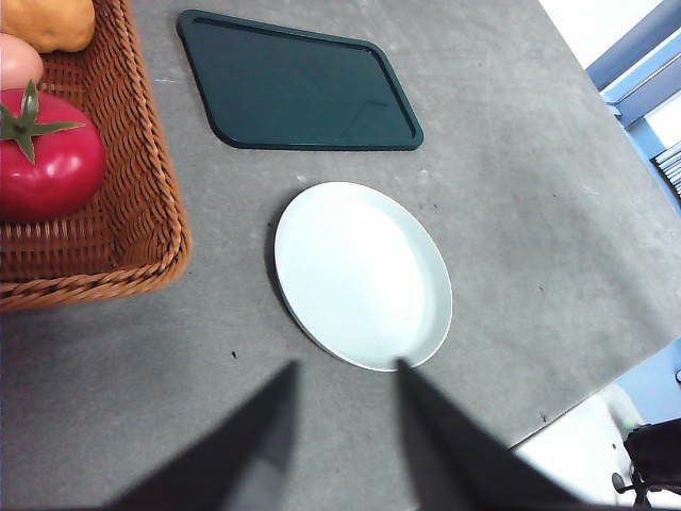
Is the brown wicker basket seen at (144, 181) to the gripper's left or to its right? Left.
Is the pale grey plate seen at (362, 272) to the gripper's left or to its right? Right.
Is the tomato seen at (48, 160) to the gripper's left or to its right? Left.
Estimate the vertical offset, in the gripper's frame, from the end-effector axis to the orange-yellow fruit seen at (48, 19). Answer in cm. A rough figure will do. Up 11 cm.
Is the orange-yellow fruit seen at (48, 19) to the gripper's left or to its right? Left.
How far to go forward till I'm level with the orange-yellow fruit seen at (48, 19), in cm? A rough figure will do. 27 cm.
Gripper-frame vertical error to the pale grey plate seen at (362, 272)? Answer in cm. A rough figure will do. Down 10 cm.
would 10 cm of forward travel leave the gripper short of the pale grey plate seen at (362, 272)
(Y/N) Y.
